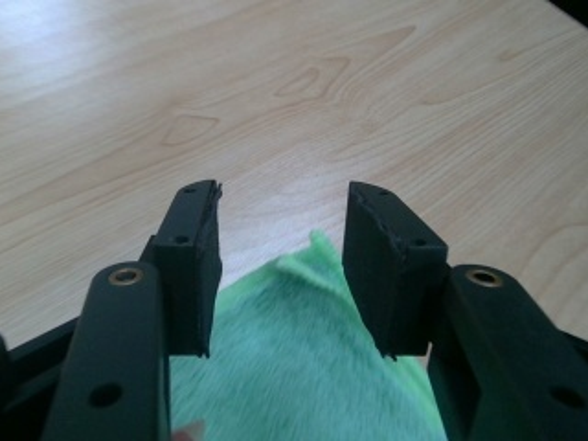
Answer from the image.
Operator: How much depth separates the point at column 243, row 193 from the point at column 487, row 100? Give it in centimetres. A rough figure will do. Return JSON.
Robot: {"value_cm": 9}
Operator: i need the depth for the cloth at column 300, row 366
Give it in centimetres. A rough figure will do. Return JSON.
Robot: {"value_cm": 14}
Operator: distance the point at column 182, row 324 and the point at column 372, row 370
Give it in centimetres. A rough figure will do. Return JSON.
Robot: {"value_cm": 9}
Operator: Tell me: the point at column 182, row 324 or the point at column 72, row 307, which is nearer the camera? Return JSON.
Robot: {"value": "point at column 182, row 324"}
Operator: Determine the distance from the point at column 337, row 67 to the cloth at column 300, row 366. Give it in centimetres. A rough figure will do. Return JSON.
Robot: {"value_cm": 18}
